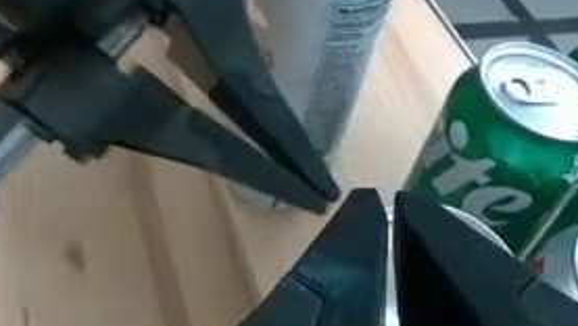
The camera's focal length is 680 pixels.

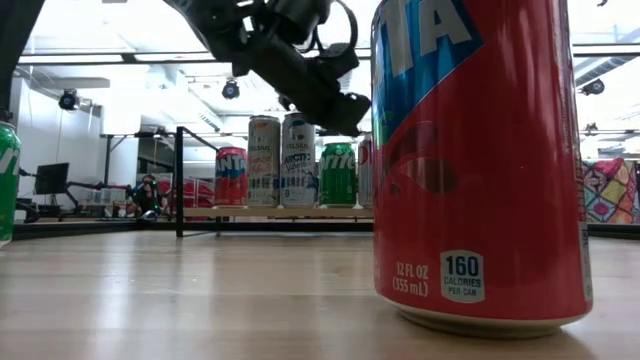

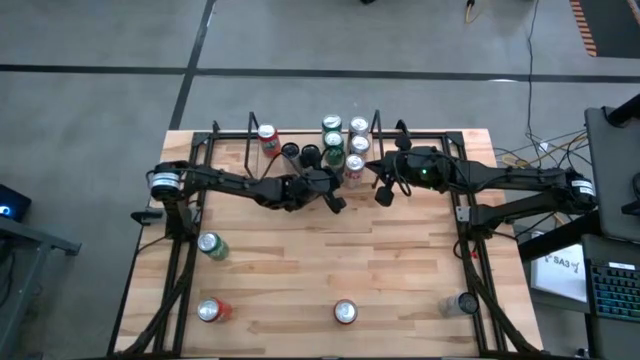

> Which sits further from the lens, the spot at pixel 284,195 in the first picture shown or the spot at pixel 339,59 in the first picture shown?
the spot at pixel 339,59 in the first picture shown
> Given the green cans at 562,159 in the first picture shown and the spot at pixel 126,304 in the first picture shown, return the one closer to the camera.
the green cans at 562,159 in the first picture shown
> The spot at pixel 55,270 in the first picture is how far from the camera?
approximately 36.3 cm
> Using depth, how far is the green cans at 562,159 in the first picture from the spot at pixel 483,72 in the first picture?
approximately 4.4 cm
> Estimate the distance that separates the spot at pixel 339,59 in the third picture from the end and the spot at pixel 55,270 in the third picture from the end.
approximately 19.6 cm
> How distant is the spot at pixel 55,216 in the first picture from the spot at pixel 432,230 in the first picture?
approximately 32.9 cm
